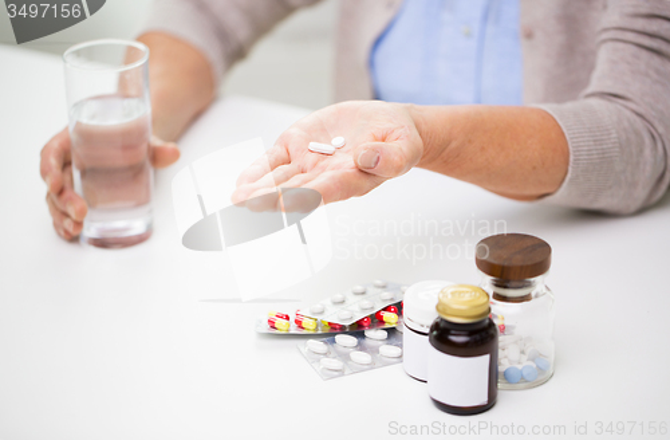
How long is the clear glass jar of pill at (520,306) from one end to the other? Round it. Answer in a sentence.
Measured end to end, the clear glass jar of pill at (520,306) is approximately 9 cm.
What's the brown glass medicine bottle at (462,352)'s width? Round it. Answer in a sentence.
A grasp on the brown glass medicine bottle at (462,352) requires a jaw opening of about 4 cm.
Tell me the distance between the camera and the glass of water at (111,138). Round it. Answer in a sentence.
From the viewpoint of this photo, the glass of water at (111,138) is 77 cm away.
Planning a pinch grasp on the glass of water at (111,138): how wide is it? Round it. Answer in a sentence.
A gripper closing on the glass of water at (111,138) needs an opening of about 6 cm.
Checking: how far is the blister pack of pill at (324,326) from my camera right now? Round it. Answer in a sentence.
In this image, the depth of the blister pack of pill at (324,326) is roughly 69 cm.
How far is it from the clear glass jar of pill at (520,306) over to the brown glass medicine bottle at (462,352)? Round it. Answer in a sentence.
The distance of the clear glass jar of pill at (520,306) from the brown glass medicine bottle at (462,352) is about 6 cm.
Whats the length of the blister pack of pill at (324,326)
Round it. Answer in a sentence.
From one end to the other, the blister pack of pill at (324,326) is roughly 9 cm.
